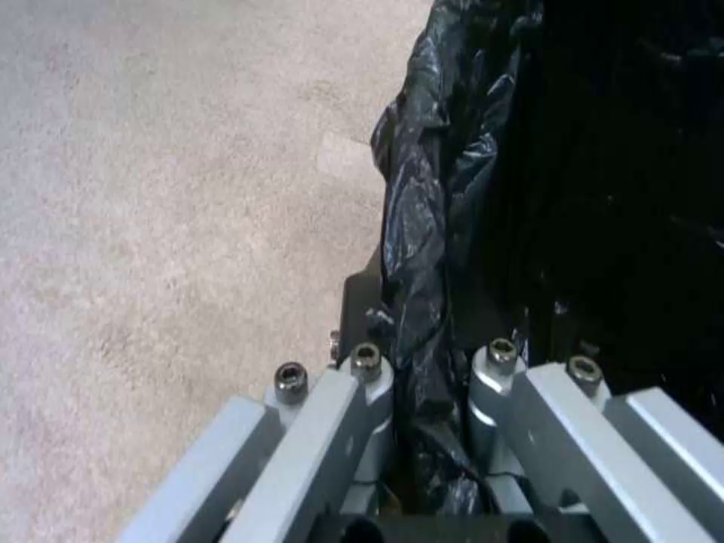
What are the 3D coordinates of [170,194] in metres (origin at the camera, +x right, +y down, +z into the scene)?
(-0.167, -0.052, 0.316)

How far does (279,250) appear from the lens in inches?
12.16

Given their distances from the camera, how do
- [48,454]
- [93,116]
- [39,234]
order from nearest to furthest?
[48,454] → [39,234] → [93,116]

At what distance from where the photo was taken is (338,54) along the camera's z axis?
393 mm

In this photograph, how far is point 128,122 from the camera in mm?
336

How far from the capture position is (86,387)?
0.263m

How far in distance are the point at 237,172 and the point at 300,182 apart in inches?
2.19

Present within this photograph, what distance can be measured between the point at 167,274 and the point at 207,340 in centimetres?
5.5

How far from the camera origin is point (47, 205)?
0.304m

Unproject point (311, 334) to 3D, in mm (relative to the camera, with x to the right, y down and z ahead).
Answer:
(-41, 35, 289)

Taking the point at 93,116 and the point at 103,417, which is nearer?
the point at 103,417

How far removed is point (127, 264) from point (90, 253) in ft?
0.101

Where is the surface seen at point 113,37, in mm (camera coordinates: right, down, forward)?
(-253, -180, 369)

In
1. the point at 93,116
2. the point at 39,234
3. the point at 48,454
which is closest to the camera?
the point at 48,454

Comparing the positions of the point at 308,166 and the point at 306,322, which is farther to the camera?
the point at 308,166

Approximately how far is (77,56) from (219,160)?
0.567 feet

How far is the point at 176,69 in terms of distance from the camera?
1.186ft

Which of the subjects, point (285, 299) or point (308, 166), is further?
point (308, 166)

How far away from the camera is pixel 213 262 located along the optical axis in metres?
0.300

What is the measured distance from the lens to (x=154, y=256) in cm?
29.7

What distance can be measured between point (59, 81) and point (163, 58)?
0.092 metres

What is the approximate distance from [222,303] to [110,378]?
8.6 cm

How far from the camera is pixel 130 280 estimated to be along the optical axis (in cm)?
28.9
